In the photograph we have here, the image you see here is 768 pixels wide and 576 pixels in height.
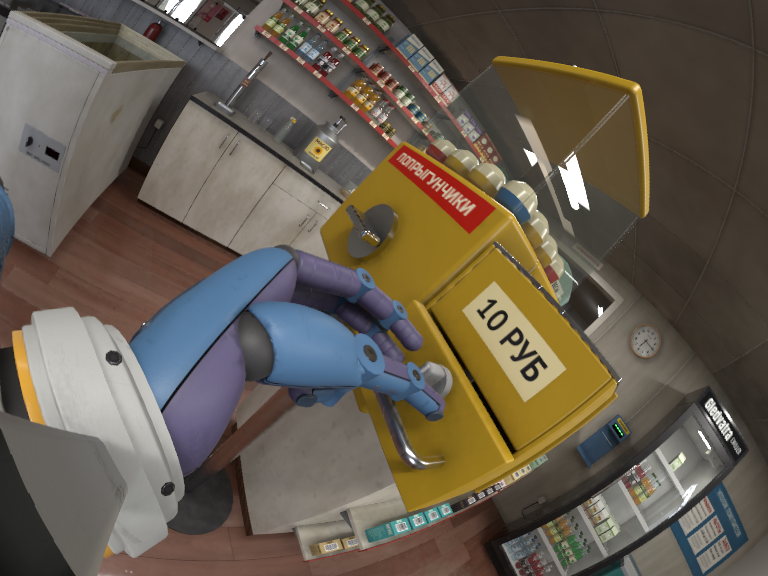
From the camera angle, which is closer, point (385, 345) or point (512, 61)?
point (385, 345)

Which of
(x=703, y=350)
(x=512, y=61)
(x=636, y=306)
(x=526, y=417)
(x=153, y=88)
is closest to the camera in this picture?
(x=526, y=417)

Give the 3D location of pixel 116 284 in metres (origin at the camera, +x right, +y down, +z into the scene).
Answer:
(-1.356, -0.018, 1.071)

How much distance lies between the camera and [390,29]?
169.0 cm

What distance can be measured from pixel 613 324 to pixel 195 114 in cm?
355.0

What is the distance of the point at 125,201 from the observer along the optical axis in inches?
55.93

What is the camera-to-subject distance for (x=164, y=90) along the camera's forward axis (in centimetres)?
125.4

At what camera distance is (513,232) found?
246 mm

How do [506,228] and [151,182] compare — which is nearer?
[506,228]

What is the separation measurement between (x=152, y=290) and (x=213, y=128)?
3.344 feet

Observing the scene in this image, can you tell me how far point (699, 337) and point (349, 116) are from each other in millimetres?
3269

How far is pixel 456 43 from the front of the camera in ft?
4.837

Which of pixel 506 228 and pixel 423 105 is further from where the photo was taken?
pixel 423 105

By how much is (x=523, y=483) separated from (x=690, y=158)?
8.753 feet

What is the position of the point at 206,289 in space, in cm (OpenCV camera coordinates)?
(-5.4, 0.0, 8.0)

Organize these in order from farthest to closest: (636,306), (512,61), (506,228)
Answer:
(636,306)
(512,61)
(506,228)

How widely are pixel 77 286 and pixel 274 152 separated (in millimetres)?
1386

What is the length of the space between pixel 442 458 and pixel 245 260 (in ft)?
0.544

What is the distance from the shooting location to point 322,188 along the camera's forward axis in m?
1.940

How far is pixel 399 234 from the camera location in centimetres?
32.4

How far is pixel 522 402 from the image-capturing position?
171 mm

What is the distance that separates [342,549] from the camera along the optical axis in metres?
0.712

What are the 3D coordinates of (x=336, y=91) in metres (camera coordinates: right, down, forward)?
(-0.330, -1.364, 1.729)
